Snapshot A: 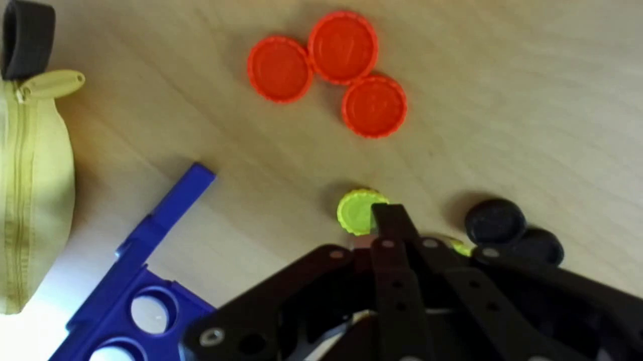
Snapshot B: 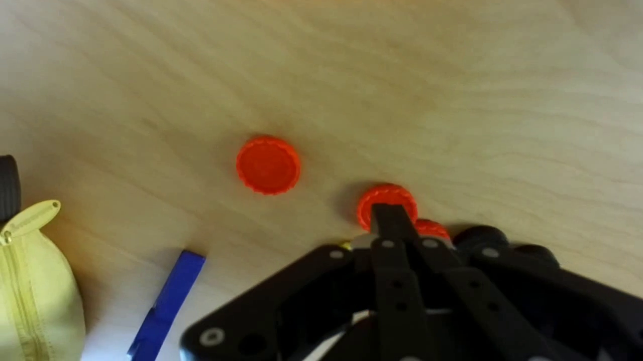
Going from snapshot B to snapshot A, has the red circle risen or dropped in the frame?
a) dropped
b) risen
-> b)
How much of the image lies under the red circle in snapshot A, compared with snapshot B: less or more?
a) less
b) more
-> b)
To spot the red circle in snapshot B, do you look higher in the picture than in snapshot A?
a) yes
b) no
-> b)
